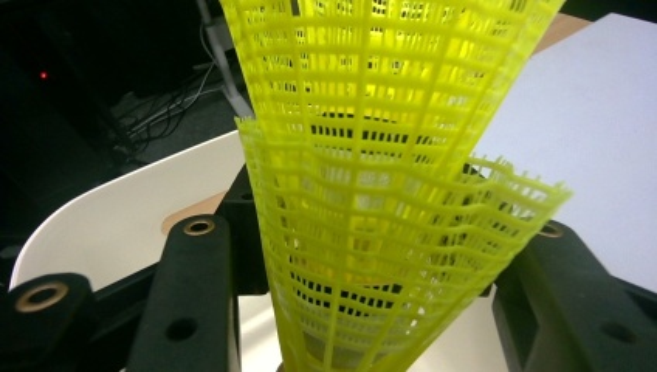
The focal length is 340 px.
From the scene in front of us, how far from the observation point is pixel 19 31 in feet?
3.000

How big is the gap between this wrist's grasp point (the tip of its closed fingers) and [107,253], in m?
0.162

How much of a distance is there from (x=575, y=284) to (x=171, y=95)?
6.378ft

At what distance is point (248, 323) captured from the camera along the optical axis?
0.258 metres

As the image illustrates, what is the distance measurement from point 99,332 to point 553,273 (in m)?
0.086

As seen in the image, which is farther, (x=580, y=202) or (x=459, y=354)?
(x=580, y=202)

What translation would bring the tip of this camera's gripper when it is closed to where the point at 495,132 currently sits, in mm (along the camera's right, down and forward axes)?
(181, -67, 269)

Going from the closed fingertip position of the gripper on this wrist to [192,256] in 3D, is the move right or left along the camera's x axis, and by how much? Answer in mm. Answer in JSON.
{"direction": "left", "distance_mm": 38}

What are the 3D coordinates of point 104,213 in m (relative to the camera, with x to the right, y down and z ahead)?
(-0.120, 0.015, 0.180)

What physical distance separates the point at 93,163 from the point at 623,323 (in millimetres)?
1414

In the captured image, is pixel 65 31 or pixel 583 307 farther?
pixel 65 31

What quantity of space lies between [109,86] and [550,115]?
1359mm

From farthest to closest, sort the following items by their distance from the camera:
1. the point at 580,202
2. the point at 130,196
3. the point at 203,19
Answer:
the point at 203,19, the point at 580,202, the point at 130,196

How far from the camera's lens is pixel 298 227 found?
0.215 feet

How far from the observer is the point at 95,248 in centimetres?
18.5

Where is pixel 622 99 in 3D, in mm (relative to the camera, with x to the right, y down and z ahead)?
(352, -102, 397)

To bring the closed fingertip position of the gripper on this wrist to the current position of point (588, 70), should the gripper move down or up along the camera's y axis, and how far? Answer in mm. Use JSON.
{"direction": "up", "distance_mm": 159}

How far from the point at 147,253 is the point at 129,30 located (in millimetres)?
1317

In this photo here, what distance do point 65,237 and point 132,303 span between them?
0.138 metres

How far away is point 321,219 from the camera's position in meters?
0.063

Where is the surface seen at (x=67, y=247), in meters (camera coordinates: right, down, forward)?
(-0.134, 0.032, 0.172)

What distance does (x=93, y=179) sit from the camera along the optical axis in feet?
3.863

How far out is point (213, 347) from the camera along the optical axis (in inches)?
1.95

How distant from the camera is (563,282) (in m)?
0.061

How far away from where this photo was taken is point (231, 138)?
190 millimetres

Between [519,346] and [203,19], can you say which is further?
[203,19]

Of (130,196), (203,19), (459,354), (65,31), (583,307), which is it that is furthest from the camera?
(203,19)
